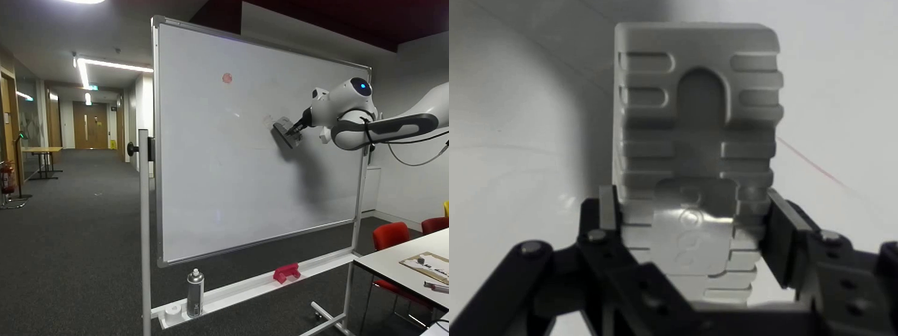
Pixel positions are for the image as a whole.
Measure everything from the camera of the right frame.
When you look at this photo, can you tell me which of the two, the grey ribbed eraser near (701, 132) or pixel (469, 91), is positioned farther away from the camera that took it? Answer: Pixel (469, 91).
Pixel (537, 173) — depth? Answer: Roughly 23.9 centimeters.
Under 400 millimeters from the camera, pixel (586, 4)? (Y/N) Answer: Y.
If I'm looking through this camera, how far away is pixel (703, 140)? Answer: Roughly 14.9 centimeters.
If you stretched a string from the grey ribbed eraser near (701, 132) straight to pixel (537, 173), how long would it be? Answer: Roughly 12.9 centimeters.
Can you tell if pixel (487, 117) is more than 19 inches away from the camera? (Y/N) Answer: N.
